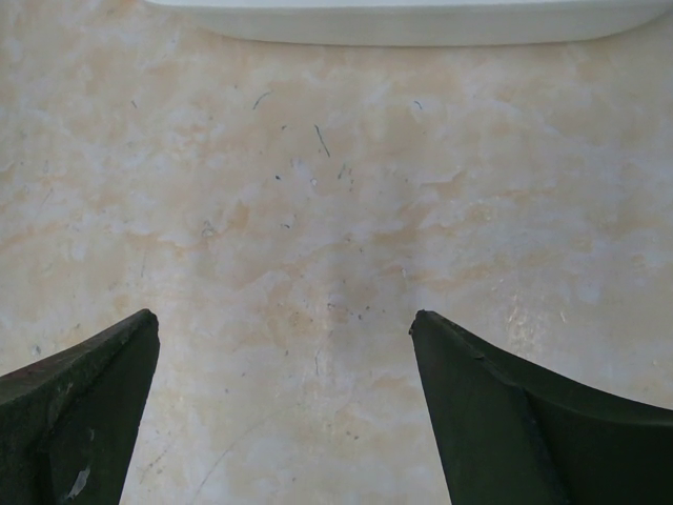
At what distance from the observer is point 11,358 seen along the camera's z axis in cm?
33.7

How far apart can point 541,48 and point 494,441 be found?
0.271 m

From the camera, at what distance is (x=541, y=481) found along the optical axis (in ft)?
0.252

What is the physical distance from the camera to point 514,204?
0.932 ft

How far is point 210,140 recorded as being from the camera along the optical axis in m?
0.322

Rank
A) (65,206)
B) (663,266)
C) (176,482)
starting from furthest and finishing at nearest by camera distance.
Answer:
(65,206)
(176,482)
(663,266)

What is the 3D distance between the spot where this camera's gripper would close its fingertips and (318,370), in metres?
0.158

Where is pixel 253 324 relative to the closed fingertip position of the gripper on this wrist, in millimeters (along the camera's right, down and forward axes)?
(-41, 27, 158)

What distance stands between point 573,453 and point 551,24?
26.6 cm

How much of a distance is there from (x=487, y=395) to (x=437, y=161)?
0.218m

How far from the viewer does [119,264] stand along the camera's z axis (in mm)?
327

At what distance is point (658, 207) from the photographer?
0.889 feet

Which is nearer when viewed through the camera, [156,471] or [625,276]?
[625,276]

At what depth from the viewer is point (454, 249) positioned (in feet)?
0.945

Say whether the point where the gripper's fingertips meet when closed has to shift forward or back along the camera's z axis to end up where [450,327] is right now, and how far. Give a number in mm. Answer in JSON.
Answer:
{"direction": "back", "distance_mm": 23}

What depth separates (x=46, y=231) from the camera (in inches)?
13.41

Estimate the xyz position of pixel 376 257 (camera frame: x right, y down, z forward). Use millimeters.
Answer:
(25, 3, 296)

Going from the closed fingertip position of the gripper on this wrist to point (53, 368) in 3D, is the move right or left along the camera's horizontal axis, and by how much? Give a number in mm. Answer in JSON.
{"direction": "left", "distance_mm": 43}

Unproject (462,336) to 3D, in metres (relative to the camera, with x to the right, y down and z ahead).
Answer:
(0.032, 0.021, 0.118)

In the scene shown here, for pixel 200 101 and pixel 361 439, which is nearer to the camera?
pixel 361 439

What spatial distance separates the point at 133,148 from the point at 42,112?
95mm

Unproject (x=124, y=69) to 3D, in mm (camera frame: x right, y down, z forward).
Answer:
(-165, -142, 340)

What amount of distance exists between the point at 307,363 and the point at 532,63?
235 mm

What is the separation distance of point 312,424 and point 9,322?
255mm

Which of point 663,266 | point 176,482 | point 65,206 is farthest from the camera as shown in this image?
point 65,206

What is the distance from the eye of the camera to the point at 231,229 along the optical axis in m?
0.314

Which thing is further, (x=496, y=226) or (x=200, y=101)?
(x=200, y=101)
